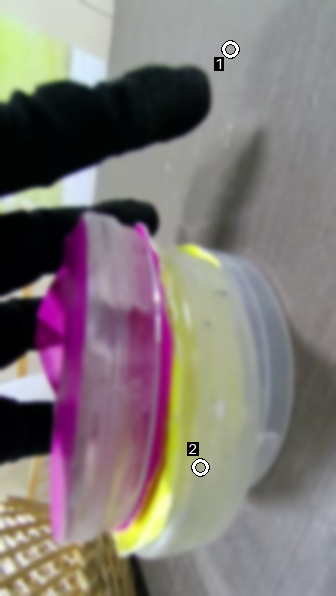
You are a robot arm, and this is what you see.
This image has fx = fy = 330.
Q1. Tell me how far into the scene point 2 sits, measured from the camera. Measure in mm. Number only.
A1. 64

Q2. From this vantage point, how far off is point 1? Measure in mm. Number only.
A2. 130

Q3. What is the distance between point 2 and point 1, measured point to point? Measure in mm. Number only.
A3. 146

